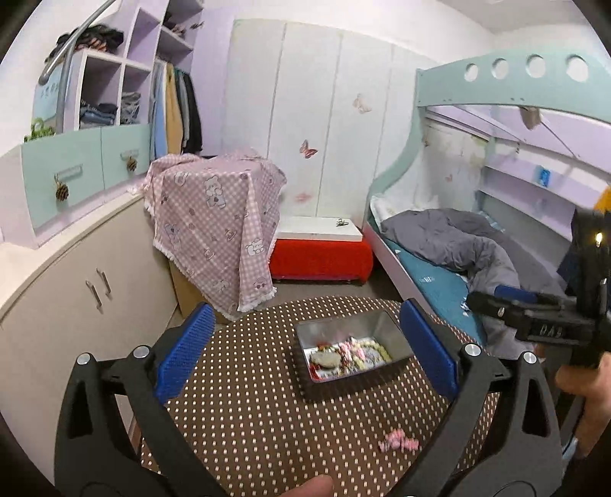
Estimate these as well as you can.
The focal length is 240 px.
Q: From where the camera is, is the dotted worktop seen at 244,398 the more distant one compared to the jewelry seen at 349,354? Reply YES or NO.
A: NO
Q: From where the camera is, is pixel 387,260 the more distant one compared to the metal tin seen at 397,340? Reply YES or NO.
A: YES
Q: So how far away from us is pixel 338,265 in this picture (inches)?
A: 61.1 in
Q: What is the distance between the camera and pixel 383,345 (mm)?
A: 326 mm
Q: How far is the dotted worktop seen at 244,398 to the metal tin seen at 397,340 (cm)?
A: 22.1 cm
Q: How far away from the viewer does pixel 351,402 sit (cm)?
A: 25.2 cm
